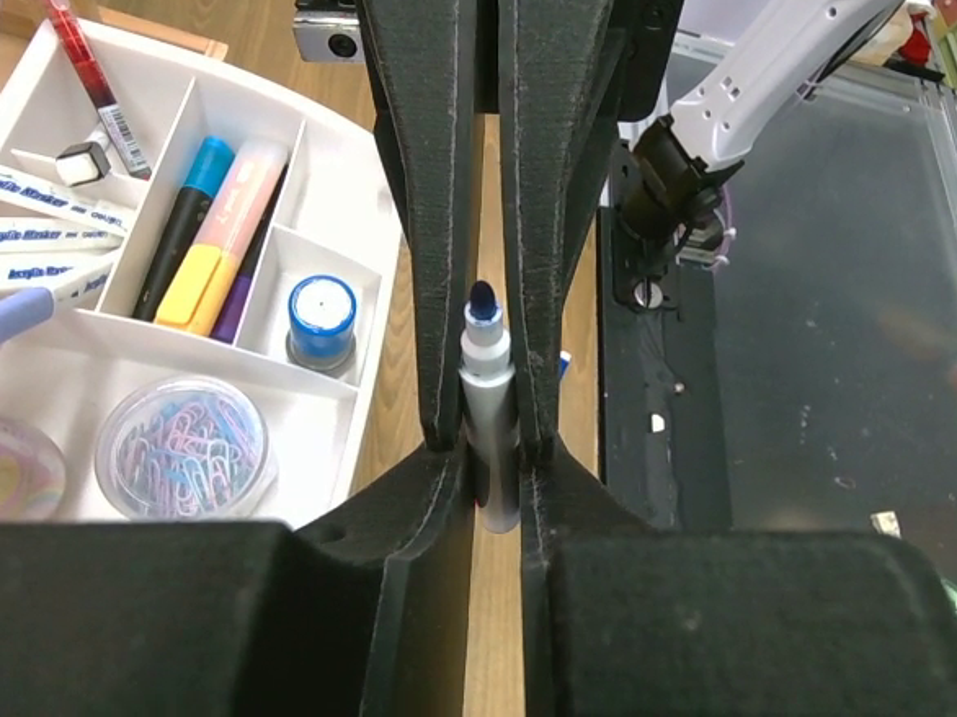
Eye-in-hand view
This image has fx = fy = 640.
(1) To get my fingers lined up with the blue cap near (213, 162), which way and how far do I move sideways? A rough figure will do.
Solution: left 15 centimeters
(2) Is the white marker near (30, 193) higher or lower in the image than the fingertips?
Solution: higher
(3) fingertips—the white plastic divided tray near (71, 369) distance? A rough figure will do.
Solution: approximately 24 centimeters
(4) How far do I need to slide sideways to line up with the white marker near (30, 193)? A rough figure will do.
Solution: left 19 centimeters
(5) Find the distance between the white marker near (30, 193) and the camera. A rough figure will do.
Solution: approximately 25 centimeters
